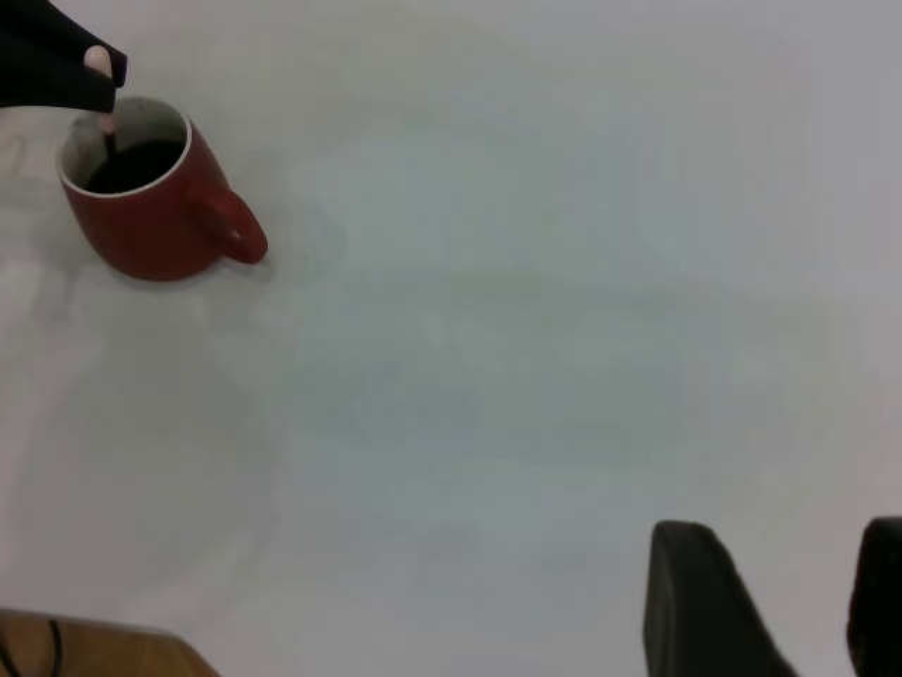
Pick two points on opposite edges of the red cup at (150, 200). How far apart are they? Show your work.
Real size ≈ 10.0 cm
Edge pixels: (89, 241), (214, 159)
Size in pixels = √((214 − 89)² + (241 − 159)²) = 149 px
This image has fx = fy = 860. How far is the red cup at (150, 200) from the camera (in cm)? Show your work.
Depth = focal length × real size / size in pixels = 860 × 10.0 / 149 = 57.7 cm
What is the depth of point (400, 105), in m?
0.66
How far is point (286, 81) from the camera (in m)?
0.68
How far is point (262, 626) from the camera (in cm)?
46.7
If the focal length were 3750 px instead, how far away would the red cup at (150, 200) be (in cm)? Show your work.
Depth = focal length × real size / size in pixels = 3750 × 10.0 / 149 = 251.7 cm
